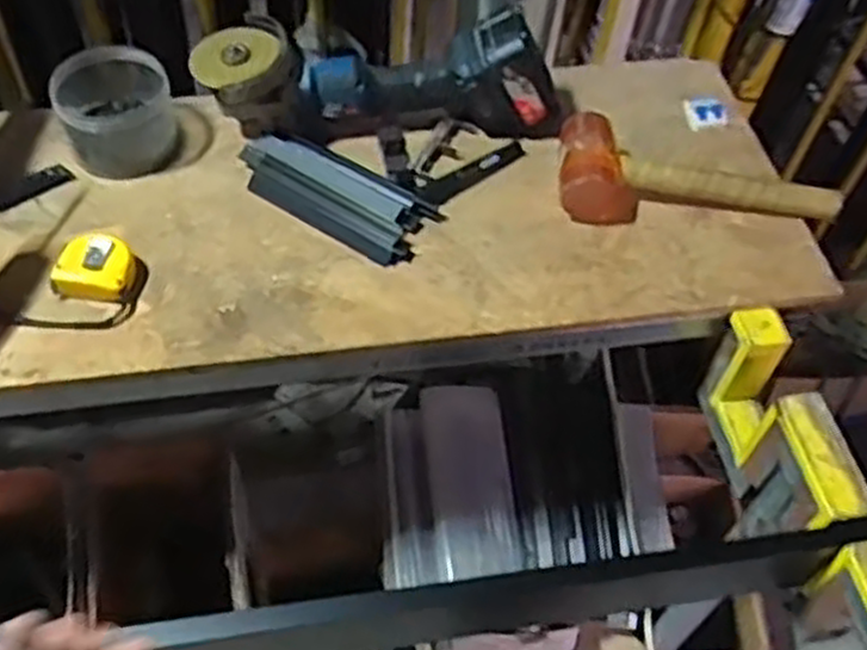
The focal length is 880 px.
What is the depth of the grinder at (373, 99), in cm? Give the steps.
Opposite edges: (200, 87), (549, 68)
Physical size ~ 36.2 cm
Size in pixels = sqrt((549 - 200)**2 + (87 - 68)**2) = 350 px
Depth = focal length * physical size / size in pixels = 880 * 36.2 / 350 = 91.0 cm
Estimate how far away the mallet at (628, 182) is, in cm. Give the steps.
Opposite edges: (560, 133), (832, 221)
Physical size ~ 28.5 cm
Size in pixels = sqrt((832 - 560)**2 + (221 - 133)**2) = 286 px
Depth = focal length * physical size / size in pixels = 880 * 28.5 / 286 = 87.7 cm
